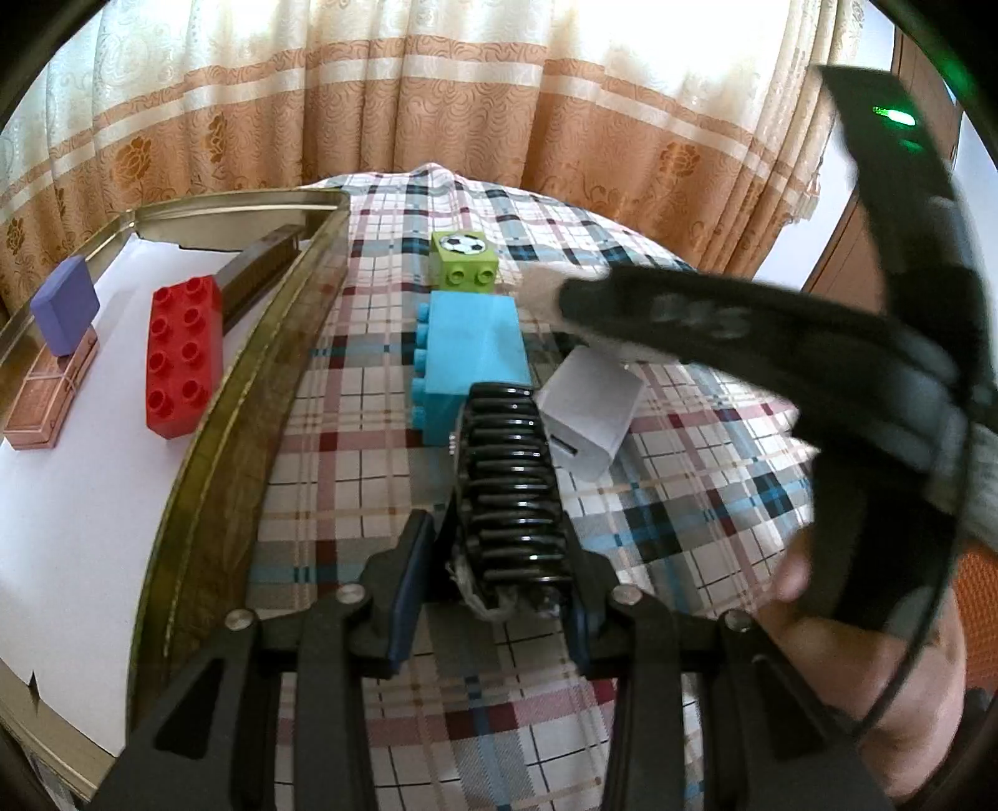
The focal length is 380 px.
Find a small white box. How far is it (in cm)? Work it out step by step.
Position in the image: (589, 411)
Endpoints: (544, 384), (624, 437)
Span in pixels = sqrt((624 - 544)^2 + (437 - 384)^2) = 96 px
Actual span: about 3.8 cm
Distance from the camera = focal length * actual span / span in pixels = 380 * 3.8 / 96 = 15.0 cm
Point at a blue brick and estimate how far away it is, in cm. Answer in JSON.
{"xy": [473, 349], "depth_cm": 14.2}
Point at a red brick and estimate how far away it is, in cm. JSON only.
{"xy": [185, 355], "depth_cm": 10.9}
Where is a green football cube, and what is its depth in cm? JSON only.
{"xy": [465, 262], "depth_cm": 18.6}
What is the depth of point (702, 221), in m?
0.561
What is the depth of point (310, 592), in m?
0.107
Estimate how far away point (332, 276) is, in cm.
17.6
